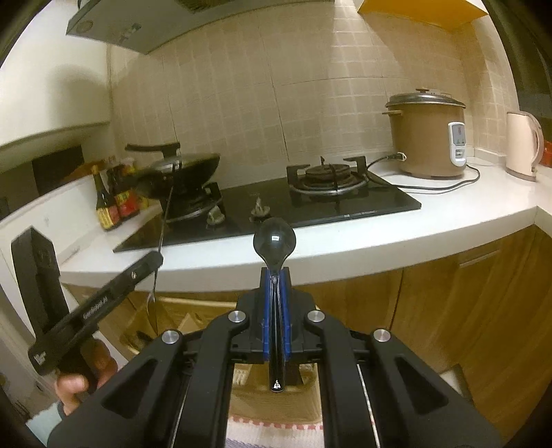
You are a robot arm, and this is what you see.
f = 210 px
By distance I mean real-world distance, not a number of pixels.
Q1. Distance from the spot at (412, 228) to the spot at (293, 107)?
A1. about 64 centimetres

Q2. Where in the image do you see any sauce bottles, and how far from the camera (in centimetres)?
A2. (114, 203), 67 centimetres

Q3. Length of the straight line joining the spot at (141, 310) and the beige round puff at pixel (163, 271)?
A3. There isn't a beige round puff in this view.

